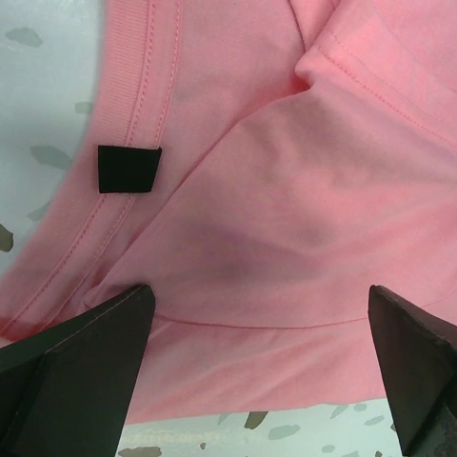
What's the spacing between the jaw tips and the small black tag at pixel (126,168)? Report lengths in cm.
The small black tag at pixel (126,168) is 6.7 centimetres away.
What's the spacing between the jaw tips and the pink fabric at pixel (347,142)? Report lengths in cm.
The pink fabric at pixel (347,142) is 7.6 centimetres away.
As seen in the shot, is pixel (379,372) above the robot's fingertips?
No.
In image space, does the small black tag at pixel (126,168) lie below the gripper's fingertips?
No.
